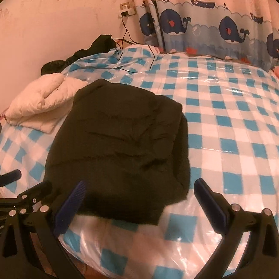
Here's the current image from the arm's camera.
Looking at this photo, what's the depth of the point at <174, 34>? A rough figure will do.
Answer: Depth: 29 inches.
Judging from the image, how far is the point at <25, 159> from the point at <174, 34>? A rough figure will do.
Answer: That's roughly 46 inches.
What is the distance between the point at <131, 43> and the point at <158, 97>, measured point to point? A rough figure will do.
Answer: ~35 inches
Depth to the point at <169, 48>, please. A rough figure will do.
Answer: It's about 32 inches away.
